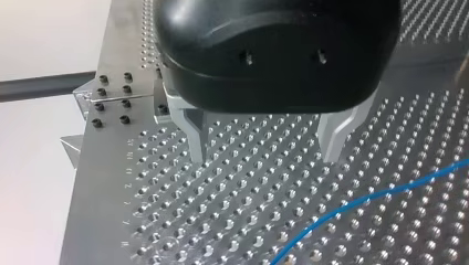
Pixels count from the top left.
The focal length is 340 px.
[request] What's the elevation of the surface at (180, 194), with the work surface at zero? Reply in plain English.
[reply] Its height is 0 millimetres.
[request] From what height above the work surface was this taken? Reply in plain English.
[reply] The camera is at 242 millimetres.
